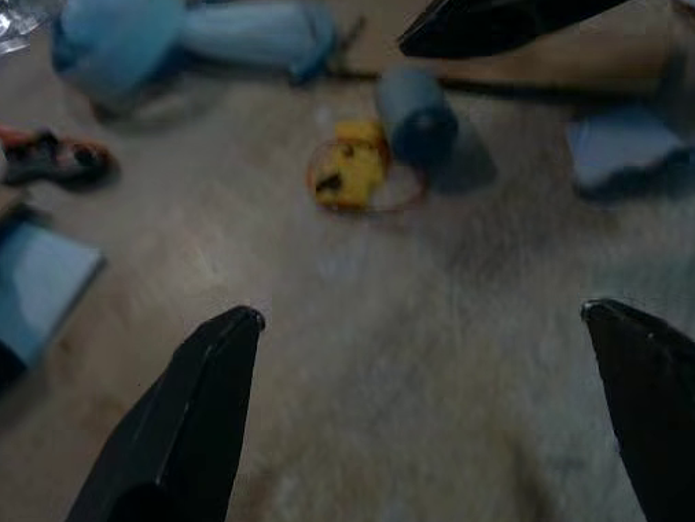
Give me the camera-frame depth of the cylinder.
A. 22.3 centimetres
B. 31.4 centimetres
A

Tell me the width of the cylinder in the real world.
2.7 centimetres

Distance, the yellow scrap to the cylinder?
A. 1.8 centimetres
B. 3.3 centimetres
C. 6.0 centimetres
B

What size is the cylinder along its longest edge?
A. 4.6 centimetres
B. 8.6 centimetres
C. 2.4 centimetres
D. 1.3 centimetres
A

